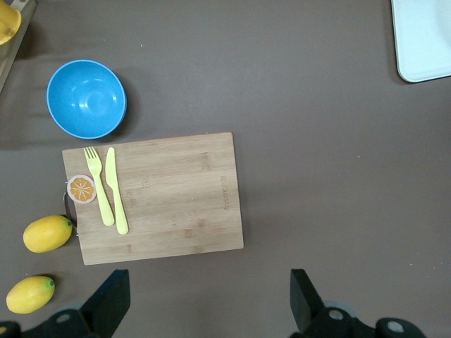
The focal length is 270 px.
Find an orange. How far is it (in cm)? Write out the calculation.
Position in the image: (80, 184)
Endpoints: (81, 174), (81, 203)
Size in pixels = 203 - 174 = 29 px
Physical size ~ 5.6 cm
Distance from the camera = focal length * physical size / size in pixels = 270 * 5.6 / 29 = 52.1 cm
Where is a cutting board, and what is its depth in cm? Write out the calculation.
Position in the image: (179, 182)
Endpoints: (75, 207), (237, 190)
Size in pixels = sqrt((237 - 75)**2 + (207 - 190)**2) = 163 px
Physical size ~ 32.3 cm
Distance from the camera = focal length * physical size / size in pixels = 270 * 32.3 / 163 = 53.5 cm
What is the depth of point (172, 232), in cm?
55.1
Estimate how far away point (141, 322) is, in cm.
59.1
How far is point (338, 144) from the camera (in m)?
0.549
